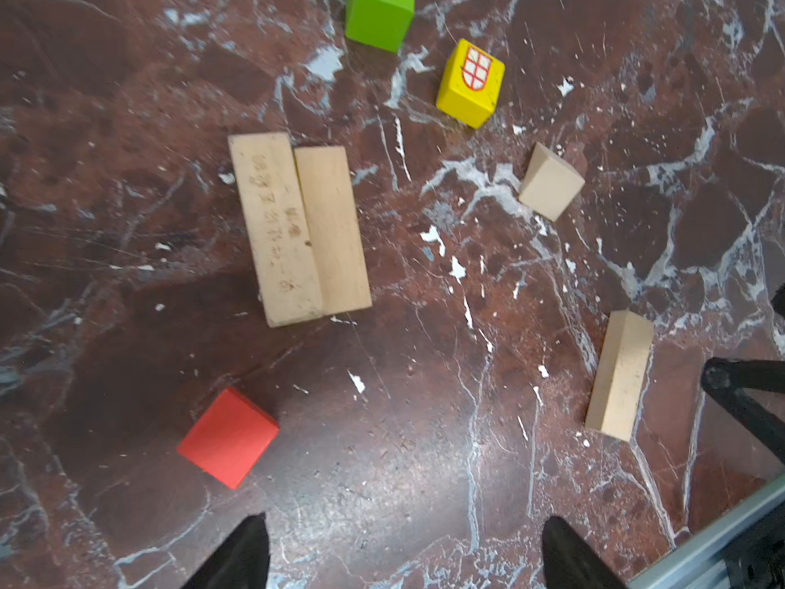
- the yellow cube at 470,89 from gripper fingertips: 20.7 centimetres
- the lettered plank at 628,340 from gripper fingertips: 21.3 centimetres
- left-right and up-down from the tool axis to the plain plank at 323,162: left: 4.0 centimetres, then up: 7.0 centimetres
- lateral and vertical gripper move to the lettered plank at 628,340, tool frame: right: 14.5 centimetres, then down: 3.2 centimetres
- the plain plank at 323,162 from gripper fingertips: 16.0 centimetres
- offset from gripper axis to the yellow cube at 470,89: right: 3.6 centimetres, then up: 10.1 centimetres
